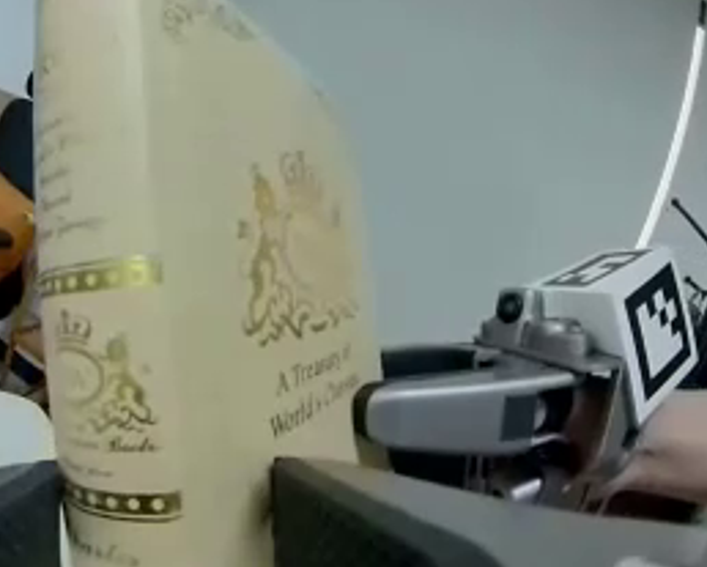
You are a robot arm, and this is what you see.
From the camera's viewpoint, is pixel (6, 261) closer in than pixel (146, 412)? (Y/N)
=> N
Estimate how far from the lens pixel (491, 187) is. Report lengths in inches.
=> 54.7 in
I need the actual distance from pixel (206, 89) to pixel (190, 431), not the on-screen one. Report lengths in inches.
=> 3.0 in
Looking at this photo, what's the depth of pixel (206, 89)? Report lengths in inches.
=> 3.4 in
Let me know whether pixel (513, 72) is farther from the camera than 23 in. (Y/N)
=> Y
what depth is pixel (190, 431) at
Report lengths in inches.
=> 3.0 in
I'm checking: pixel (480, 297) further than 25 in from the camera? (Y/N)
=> Y
